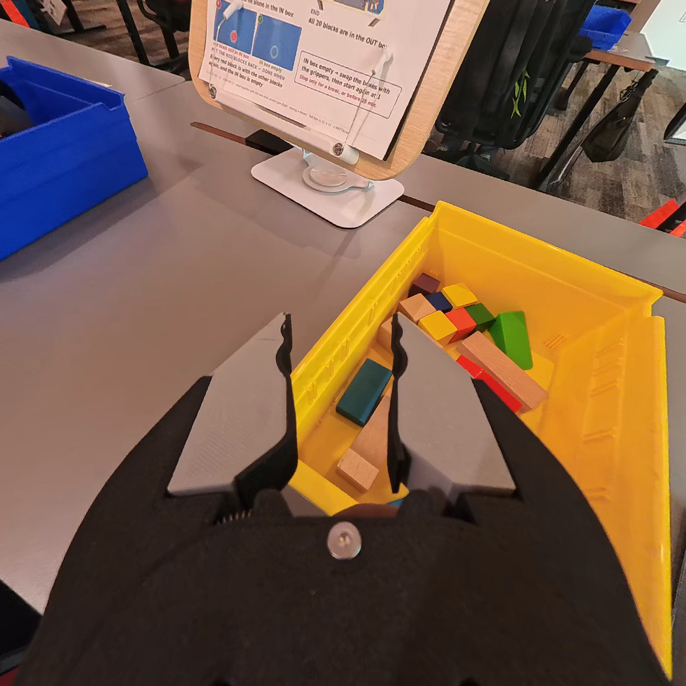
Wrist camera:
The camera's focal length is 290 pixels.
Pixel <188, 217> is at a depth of 410 mm.
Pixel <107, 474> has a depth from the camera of 232 mm.
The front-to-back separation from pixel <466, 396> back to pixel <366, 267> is 299 mm.
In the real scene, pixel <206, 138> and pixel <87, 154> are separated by 230 mm, point to point.
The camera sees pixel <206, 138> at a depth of 532 mm.
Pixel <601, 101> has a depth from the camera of 2990 mm.
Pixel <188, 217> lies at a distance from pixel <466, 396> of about 457 mm.
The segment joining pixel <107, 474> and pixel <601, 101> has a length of 4764 mm.
